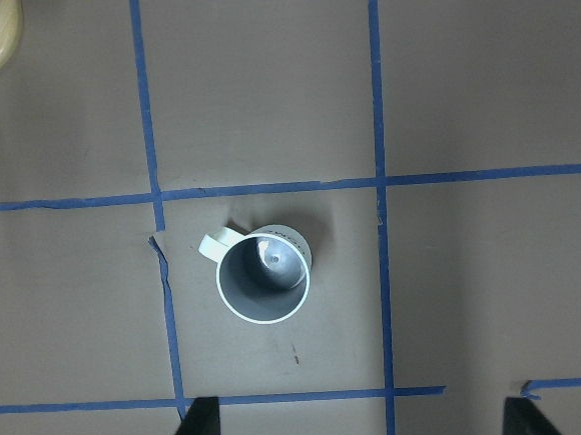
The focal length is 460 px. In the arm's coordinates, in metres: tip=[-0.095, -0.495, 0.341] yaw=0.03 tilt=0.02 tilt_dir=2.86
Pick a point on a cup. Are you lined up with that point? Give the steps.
Cup: at (262, 277)
Going straight down, the gripper lands at: (342, 260)
Offset right in the image ≈ -0.088 m
Offset up in the image ≈ -0.017 m
Image right, in the arm's axes = (cos(yaw), sin(yaw)) = (cos(0.03), sin(0.03)) = (1.000, 0.030)
Image up, in the arm's axes = (-sin(yaw), cos(yaw)) = (-0.030, 1.000)
Move = offset right · image right + offset up · image up = -0.088 · (1.000, 0.030) + (-0.017) · (-0.030, 1.000) = (-0.087, -0.020) m
New position = tip + move = (-0.095, -0.495) + (-0.087, -0.020) = (-0.182, -0.515) m
Distance to move = √((-0.087)² + (-0.020)²) = 0.089 m
Lined up (within 0.02 m)? 0.089 ≥ 0.02, so no
